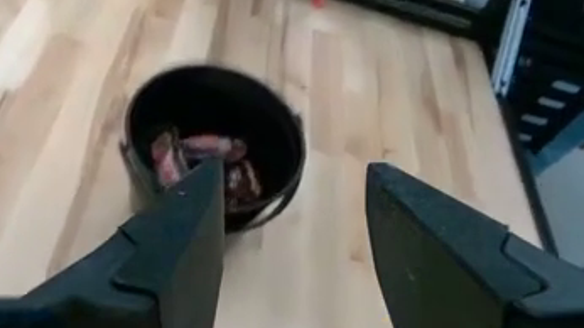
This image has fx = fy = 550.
Operator: Is the gripper going to be short of the black bucket at [146, 120] even after moving 40 centimetres in the direction it points? Write 1 for yes and 0 for no.
Robot: 0
Operator: Relative to my gripper, is the black bucket at [146, 120] on the left or the right?
Robot: left
